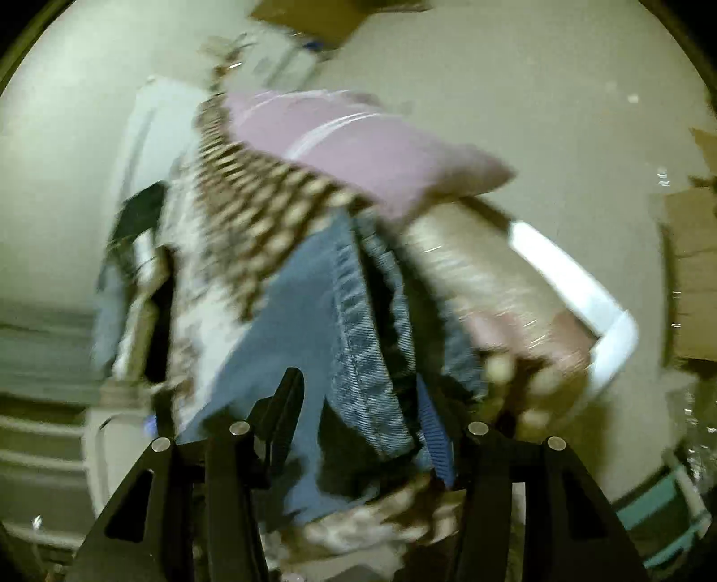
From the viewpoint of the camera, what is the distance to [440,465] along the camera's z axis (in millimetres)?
74

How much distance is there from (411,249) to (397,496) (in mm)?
185

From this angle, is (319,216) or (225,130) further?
(225,130)

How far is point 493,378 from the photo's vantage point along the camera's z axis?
0.140 meters

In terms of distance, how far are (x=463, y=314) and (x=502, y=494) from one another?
13.3 cm

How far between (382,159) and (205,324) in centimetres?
33.5

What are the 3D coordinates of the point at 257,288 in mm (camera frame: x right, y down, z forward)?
(-100, -15, 266)

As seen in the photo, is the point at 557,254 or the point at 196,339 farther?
the point at 196,339

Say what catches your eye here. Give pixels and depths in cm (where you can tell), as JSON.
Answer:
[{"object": "pants", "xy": [314, 323]}, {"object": "pink pillow", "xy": [354, 143], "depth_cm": 23.2}]

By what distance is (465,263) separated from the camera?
17.5 centimetres

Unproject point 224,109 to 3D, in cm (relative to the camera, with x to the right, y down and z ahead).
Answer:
(-37.7, -55.4, 57.2)

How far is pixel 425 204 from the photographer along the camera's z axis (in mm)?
198

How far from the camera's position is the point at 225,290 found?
32.0cm

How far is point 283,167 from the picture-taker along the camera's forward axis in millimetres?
259

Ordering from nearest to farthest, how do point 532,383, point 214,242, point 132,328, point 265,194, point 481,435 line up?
point 481,435
point 532,383
point 265,194
point 214,242
point 132,328

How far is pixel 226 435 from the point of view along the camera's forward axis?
7.1 cm

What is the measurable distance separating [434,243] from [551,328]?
10.0 cm

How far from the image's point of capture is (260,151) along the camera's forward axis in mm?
307
